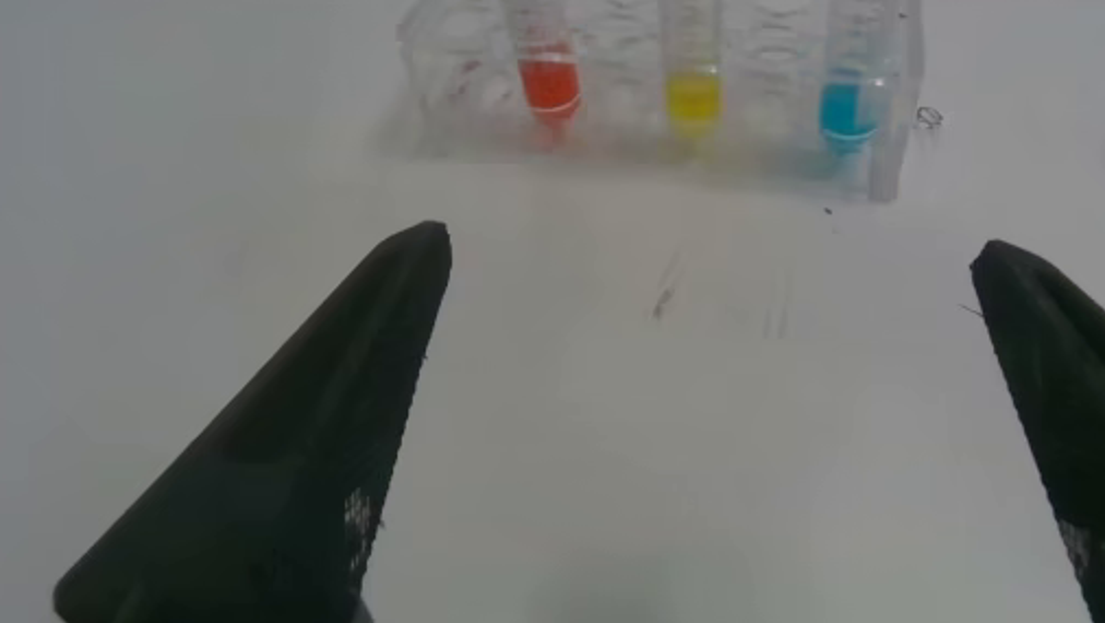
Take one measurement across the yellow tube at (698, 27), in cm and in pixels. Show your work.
Real size ≈ 2.7 cm
Opposite edges: (660, 27), (721, 27)
Size in pixels = 721 - 660 = 61 px
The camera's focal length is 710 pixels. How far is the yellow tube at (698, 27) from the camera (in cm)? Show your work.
Distance = focal length · real size / size in pixels = 710 · 2.7 / 61 = 31.4 cm
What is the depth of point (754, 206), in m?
0.347
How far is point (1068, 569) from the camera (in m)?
0.238
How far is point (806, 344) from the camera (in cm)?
29.8
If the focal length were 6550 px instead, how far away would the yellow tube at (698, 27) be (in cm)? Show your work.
Distance = focal length · real size / size in pixels = 6550 · 2.7 / 61 = 289.9 cm
